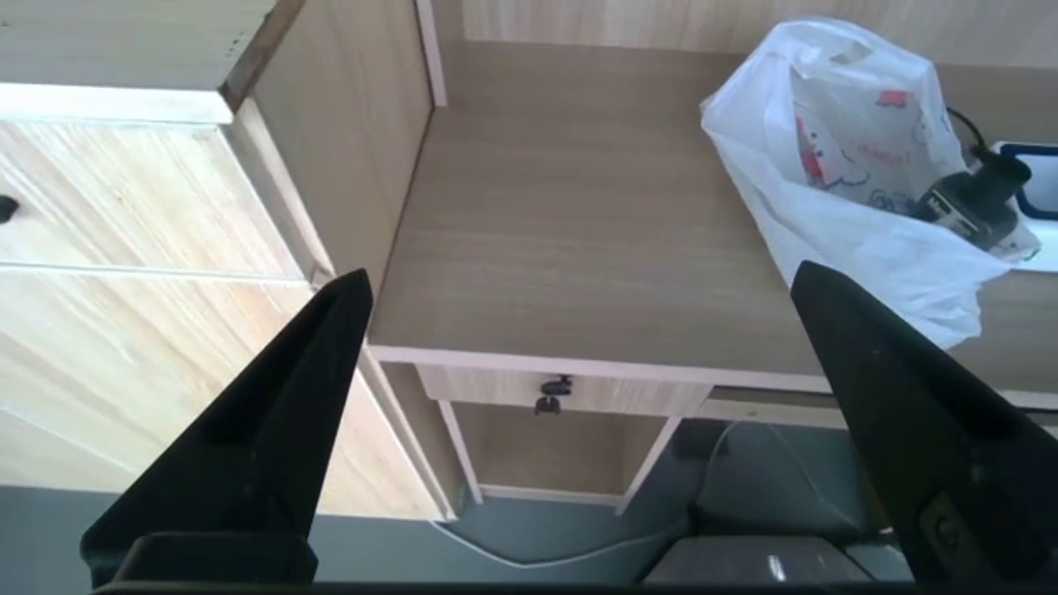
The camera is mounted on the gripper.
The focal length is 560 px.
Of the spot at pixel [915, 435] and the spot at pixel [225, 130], the spot at pixel [225, 130] is lower.
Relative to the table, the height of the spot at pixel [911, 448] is 33.2 cm.
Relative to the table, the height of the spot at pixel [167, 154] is 21.7 cm.
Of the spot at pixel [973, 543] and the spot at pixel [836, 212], the spot at pixel [973, 543] is higher.
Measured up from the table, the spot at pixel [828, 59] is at 9.0 cm.
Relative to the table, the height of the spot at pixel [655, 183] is 0.0 cm.
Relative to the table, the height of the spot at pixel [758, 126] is 4.7 cm.
